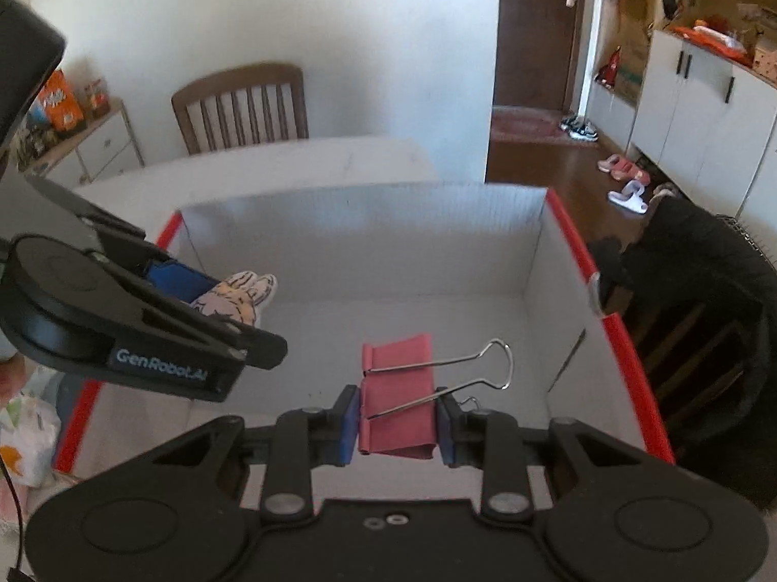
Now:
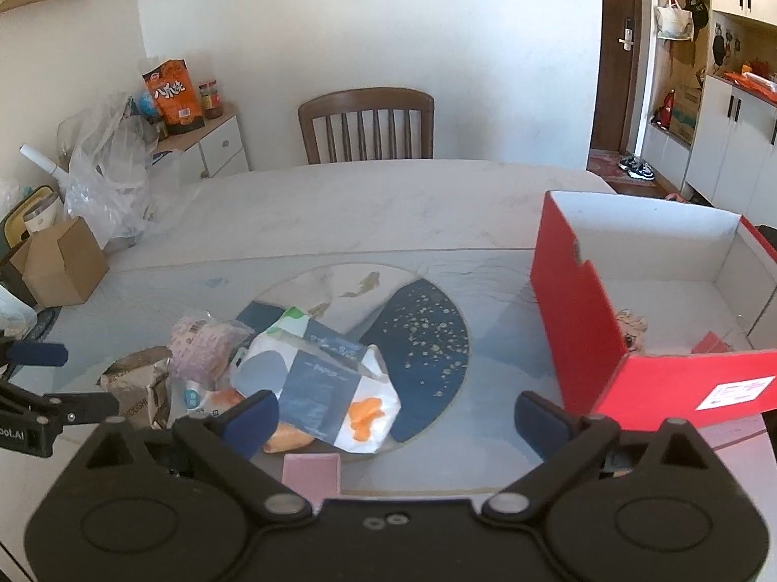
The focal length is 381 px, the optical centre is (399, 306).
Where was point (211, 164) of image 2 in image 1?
[91, 167]
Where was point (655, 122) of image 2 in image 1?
[600, 80]
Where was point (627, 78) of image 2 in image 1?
[570, 35]
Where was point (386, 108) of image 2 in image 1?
[259, 85]
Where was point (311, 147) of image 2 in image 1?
[189, 134]
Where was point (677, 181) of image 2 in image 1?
[622, 142]
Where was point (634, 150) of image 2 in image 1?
[577, 109]
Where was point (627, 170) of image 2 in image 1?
[568, 131]
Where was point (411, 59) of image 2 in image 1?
[281, 31]
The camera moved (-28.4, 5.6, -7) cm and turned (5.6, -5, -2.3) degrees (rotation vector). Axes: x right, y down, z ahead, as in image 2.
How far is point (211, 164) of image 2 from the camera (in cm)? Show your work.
Match in image 1: (91, 167)
Lens distortion: too large to triangulate
Depth ~ 103.4 cm
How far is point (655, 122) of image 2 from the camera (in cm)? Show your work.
Match in image 1: (600, 80)
Lens distortion: too large to triangulate
Depth ~ 217.0 cm
